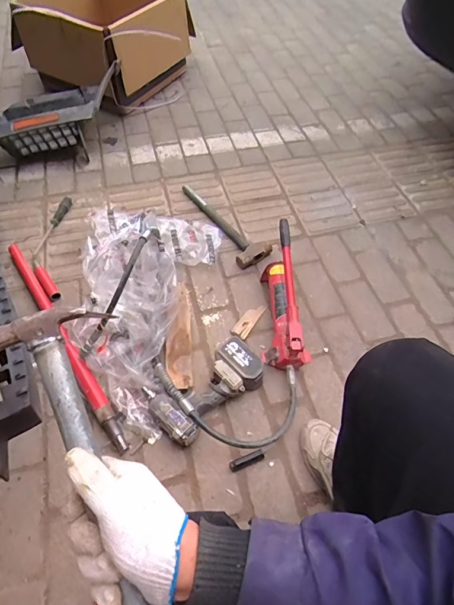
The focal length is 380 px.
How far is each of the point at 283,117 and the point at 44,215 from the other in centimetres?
105.0

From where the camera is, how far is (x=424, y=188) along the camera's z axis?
4.471ft

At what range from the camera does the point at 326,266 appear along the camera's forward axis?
114.9 centimetres

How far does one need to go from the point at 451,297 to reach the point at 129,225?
918 mm

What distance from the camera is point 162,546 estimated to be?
0.31 metres

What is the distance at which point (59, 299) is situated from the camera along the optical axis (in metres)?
1.05

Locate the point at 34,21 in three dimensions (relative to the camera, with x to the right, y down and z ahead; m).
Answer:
(-0.732, -1.068, 1.461)

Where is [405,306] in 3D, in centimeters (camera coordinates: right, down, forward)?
(48.9, 1.2, 105.6)

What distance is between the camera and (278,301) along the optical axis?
98.8 cm

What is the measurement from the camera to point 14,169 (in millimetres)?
1402

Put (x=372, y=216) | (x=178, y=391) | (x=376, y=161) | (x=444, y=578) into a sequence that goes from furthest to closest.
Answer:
(x=376, y=161), (x=372, y=216), (x=178, y=391), (x=444, y=578)

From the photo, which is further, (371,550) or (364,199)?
(364,199)

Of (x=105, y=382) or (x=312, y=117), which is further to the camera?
(x=312, y=117)

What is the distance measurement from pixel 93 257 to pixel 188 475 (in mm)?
595

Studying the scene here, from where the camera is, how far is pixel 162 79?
1.68 meters

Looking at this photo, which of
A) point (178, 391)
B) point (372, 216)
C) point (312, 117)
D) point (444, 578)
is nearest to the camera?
point (444, 578)

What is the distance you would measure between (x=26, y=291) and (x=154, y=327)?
1.372ft

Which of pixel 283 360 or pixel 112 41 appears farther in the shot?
pixel 112 41

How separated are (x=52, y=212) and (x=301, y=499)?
1113mm

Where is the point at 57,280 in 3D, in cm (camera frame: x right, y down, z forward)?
(-47.9, -6.3, 109.0)

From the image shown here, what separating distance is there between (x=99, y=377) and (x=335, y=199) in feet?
3.12

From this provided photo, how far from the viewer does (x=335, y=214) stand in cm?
128.7

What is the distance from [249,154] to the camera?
1.48 meters
